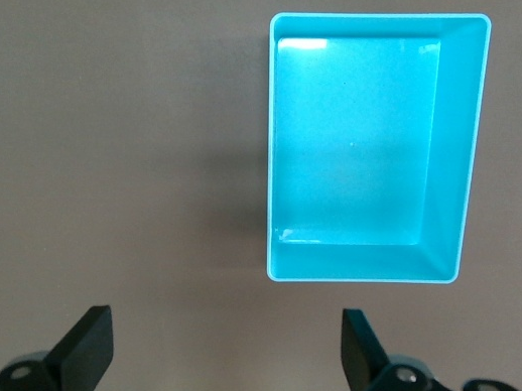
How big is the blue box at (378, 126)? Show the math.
Physical size: about 31.5 cm
Endpoints: (376, 281), (380, 15)
Apparent size = sqrt((380 - 376)^2 + (281 - 15)^2) = 266 px
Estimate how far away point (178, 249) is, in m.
0.595
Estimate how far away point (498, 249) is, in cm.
58.0
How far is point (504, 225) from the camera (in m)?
0.571
